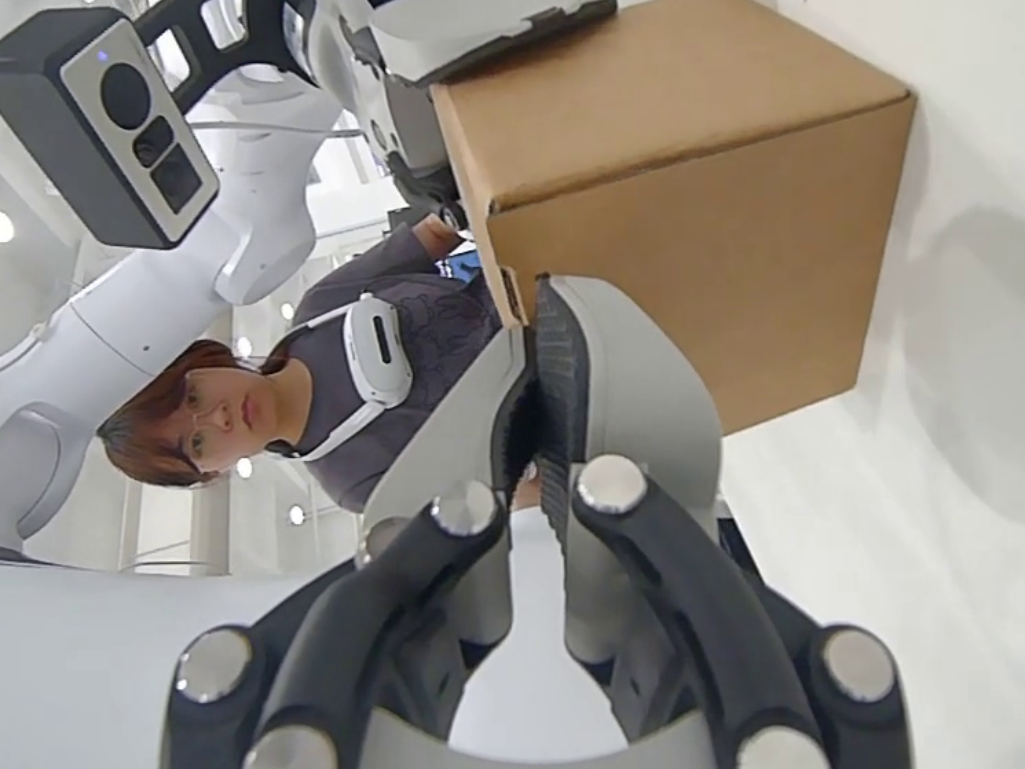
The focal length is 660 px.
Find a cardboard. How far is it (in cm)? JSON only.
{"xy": [695, 152], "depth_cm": 11.2}
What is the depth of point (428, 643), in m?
0.075
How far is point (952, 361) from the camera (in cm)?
12.3
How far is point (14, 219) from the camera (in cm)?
467.2
